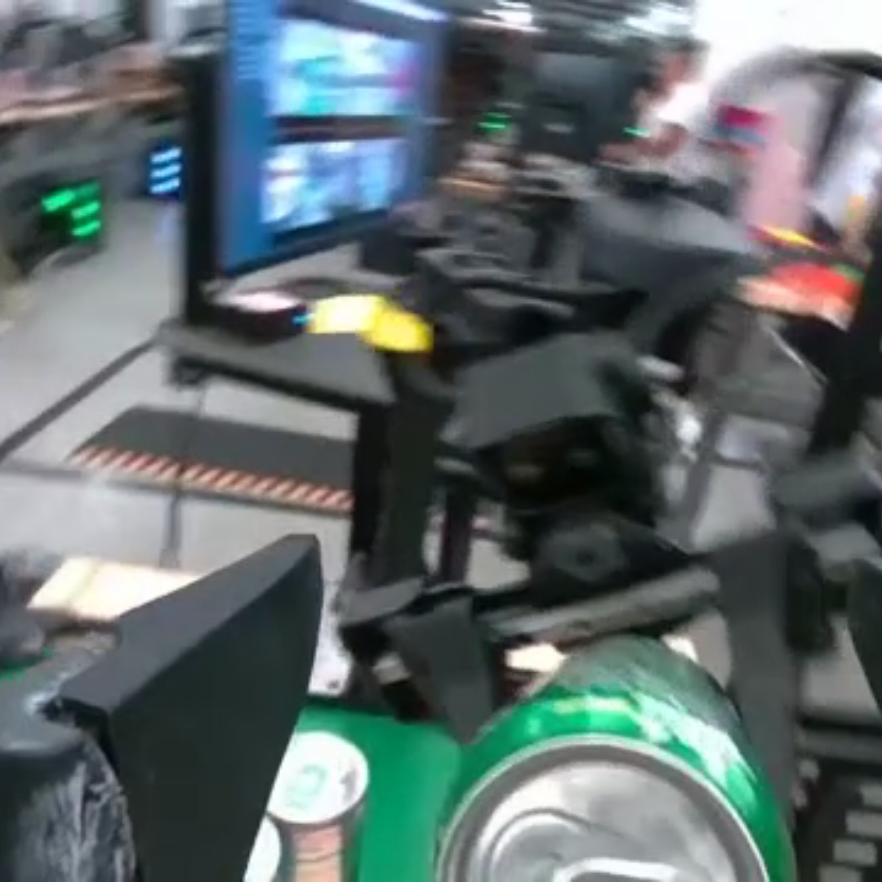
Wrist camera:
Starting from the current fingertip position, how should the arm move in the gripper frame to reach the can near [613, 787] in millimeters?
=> Right 5 mm, down 35 mm and back 0 mm.
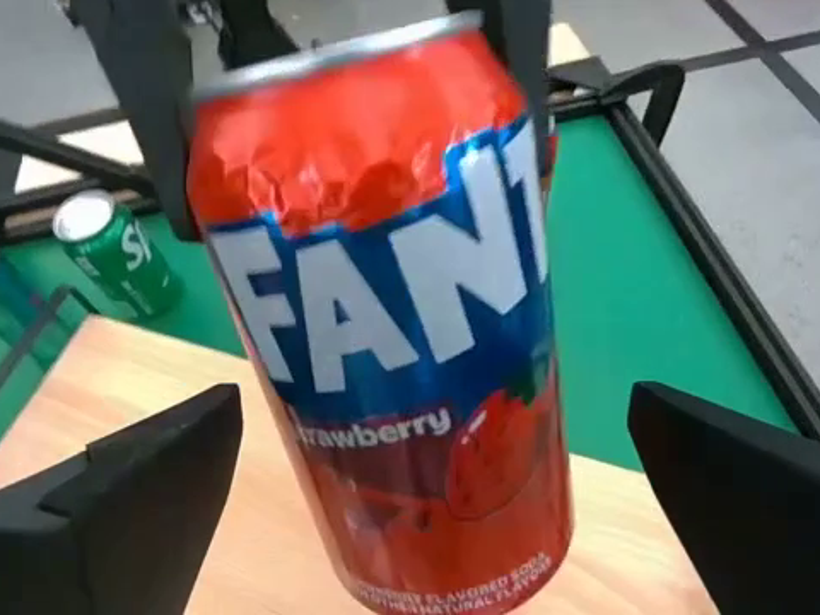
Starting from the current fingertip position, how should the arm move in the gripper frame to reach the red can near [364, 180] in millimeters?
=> Left 13 mm, up 45 mm and back 10 mm.
